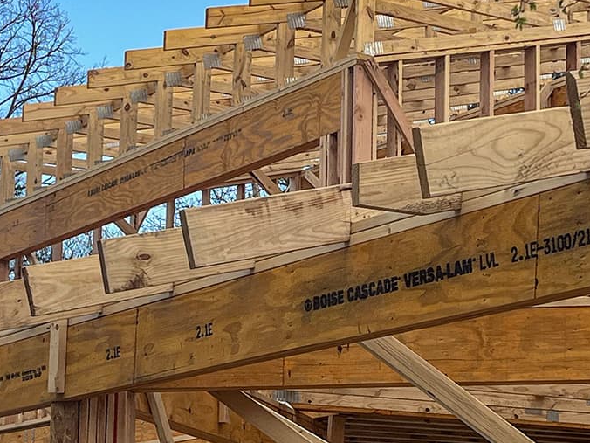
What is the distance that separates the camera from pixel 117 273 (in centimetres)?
736

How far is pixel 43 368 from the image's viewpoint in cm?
899

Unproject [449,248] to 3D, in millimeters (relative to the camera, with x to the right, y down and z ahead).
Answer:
(643, 112, 6376)

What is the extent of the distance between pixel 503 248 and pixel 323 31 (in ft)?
27.0

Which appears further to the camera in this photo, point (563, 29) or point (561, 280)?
point (563, 29)

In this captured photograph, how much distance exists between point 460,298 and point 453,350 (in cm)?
213

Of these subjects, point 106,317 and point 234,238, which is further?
point 106,317

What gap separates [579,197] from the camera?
5.80 metres

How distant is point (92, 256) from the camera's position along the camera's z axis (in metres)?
8.49

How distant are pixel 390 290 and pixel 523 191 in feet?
3.07

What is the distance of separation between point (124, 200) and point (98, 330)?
9168 millimetres

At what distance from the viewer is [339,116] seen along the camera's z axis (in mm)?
13462

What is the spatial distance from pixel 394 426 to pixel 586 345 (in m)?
6.35

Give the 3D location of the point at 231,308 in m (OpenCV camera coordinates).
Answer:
(-0.32, 0.43, 7.79)

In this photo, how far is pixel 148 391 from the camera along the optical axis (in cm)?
874

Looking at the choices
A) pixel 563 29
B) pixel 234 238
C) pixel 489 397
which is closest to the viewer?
pixel 234 238

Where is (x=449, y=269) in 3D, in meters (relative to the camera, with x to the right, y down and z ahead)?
(0.64, 0.20, 6.36)

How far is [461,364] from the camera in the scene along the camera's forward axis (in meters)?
8.37

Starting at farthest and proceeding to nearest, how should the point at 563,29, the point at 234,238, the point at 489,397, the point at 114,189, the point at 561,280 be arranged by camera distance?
1. the point at 114,189
2. the point at 563,29
3. the point at 489,397
4. the point at 234,238
5. the point at 561,280

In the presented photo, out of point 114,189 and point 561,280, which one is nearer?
point 561,280

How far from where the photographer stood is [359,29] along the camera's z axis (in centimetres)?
1344

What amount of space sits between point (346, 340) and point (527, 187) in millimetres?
1379

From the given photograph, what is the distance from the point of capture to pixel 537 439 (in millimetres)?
15336
